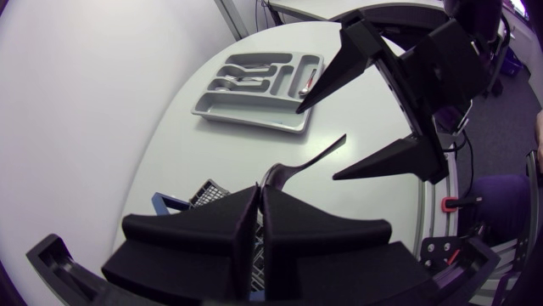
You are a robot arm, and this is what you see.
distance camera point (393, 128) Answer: ~14.8 inches
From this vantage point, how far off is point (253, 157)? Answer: ~18.7 inches
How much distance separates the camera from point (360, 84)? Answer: ~18.5 inches
